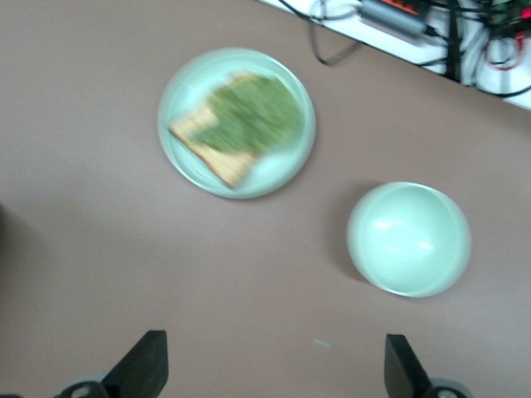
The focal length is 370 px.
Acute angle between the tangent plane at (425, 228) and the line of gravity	62 deg
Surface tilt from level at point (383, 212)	31 deg
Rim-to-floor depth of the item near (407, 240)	3 cm
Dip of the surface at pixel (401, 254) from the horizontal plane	8 deg
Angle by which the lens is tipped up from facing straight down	10 deg
